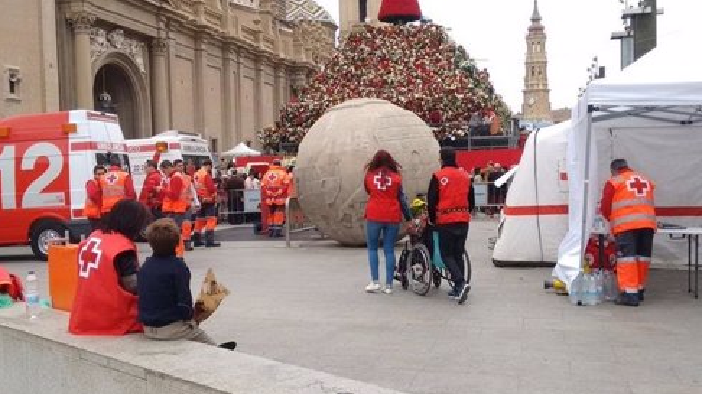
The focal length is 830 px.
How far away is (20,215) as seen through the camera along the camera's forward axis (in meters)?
16.6

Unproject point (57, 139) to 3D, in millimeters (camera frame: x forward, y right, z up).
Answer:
(16442, -5848, 1149)

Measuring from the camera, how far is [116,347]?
14.6ft

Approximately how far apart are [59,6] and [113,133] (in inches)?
773

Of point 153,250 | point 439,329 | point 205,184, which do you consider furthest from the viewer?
point 205,184

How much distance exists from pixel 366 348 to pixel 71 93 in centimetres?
3056

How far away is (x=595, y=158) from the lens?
10.6 metres

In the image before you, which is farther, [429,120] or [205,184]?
[429,120]

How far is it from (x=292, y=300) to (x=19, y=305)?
4513 millimetres

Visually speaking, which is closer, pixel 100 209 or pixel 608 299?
pixel 608 299

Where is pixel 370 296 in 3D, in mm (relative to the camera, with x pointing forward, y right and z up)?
(10418, 246, -1256)

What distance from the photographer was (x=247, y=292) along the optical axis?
11.0 metres

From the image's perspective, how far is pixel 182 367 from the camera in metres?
3.95

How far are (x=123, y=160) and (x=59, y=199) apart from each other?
1760mm

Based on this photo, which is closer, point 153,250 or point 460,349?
point 153,250

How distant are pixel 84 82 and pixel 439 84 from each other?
16.1m

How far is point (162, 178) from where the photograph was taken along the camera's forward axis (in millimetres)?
16558

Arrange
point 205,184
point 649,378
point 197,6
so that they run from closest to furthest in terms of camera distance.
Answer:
1. point 649,378
2. point 205,184
3. point 197,6

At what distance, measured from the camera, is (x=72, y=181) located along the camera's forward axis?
16326 mm

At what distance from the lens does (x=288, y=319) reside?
8.95 metres

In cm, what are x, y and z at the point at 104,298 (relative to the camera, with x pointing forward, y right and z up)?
(484, -145, -59)

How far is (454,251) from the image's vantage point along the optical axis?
10033mm

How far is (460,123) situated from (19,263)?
1519 cm
